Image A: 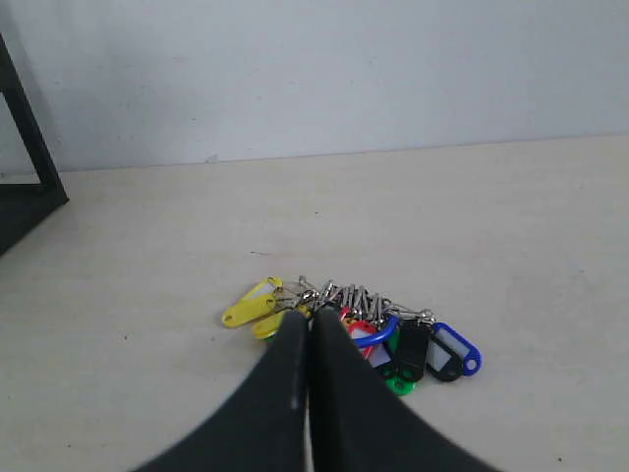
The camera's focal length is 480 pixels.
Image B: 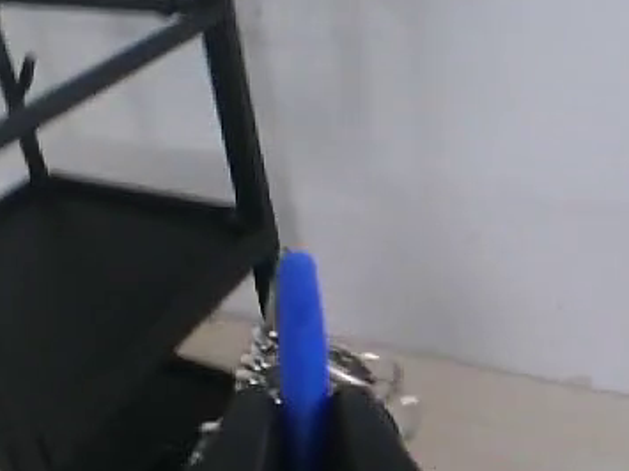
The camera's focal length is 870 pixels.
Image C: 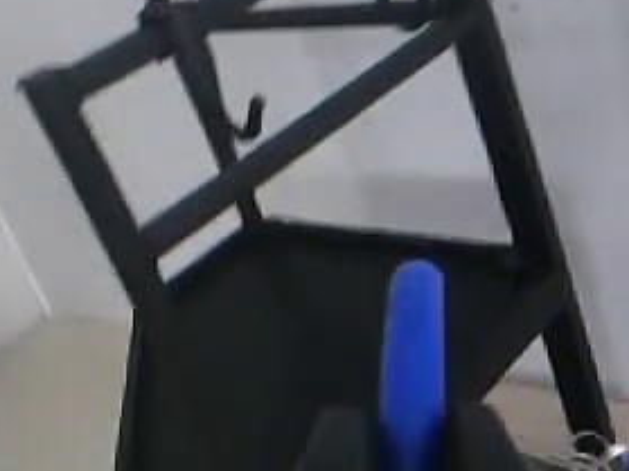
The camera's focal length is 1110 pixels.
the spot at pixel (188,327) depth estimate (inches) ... 24.6
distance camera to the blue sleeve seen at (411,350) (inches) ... 4.5
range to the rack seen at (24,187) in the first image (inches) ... 25.9
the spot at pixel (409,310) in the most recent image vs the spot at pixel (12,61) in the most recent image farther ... spot at pixel (12,61) in the most recent image
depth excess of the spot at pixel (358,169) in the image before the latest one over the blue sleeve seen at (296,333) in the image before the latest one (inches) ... 20.9
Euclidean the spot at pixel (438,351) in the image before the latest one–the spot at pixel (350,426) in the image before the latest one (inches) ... 24.3
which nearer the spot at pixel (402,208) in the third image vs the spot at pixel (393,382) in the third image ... spot at pixel (393,382) in the third image
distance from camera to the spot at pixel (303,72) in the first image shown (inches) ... 24.9
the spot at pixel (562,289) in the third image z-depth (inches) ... 21.4
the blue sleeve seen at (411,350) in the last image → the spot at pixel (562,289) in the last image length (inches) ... 17.5
